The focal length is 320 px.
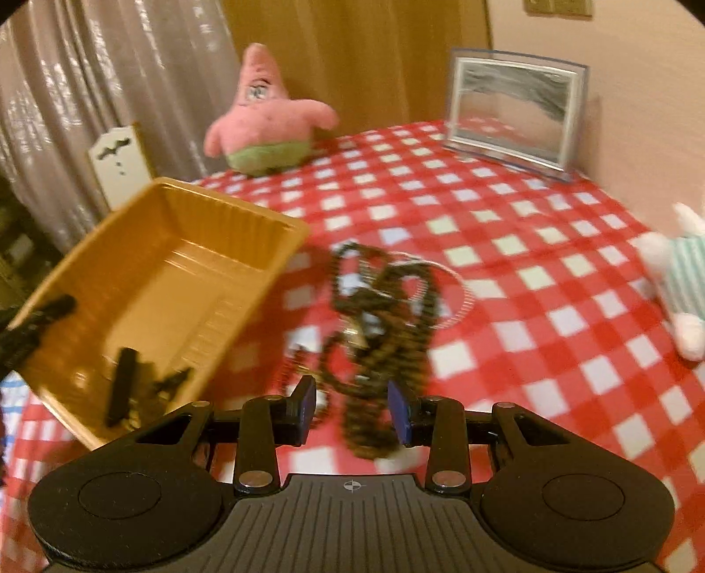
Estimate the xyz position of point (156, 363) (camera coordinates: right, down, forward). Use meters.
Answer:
(-0.188, 0.058, 0.275)

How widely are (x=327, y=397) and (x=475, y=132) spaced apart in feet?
1.442

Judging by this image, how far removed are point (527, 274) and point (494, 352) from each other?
0.325 ft

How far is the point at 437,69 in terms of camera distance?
0.537 meters

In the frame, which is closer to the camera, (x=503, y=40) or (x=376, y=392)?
(x=376, y=392)

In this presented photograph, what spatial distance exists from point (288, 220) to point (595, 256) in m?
0.320

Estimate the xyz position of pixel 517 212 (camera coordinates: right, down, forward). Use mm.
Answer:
(195, -107, 344)

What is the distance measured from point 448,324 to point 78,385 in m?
0.365

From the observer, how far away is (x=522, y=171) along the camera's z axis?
1.349 ft

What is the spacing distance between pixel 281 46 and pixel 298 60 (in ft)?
0.154

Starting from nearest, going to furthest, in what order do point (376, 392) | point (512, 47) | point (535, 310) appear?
point (376, 392)
point (535, 310)
point (512, 47)

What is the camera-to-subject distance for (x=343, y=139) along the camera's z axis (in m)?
0.610

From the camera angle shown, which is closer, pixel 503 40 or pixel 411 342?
pixel 411 342

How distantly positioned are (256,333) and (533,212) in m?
0.335

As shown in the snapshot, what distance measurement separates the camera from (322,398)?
0.234 m

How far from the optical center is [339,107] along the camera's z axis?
0.580m

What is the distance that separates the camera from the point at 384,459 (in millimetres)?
193

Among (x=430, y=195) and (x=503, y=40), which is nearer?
(x=430, y=195)

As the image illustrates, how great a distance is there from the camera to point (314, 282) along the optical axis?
1.069 ft

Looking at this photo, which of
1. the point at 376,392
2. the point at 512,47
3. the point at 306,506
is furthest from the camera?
the point at 512,47

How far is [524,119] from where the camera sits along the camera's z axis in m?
0.365

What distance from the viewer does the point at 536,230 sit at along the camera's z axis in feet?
1.036

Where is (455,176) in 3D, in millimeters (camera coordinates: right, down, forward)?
(147, -179, 426)
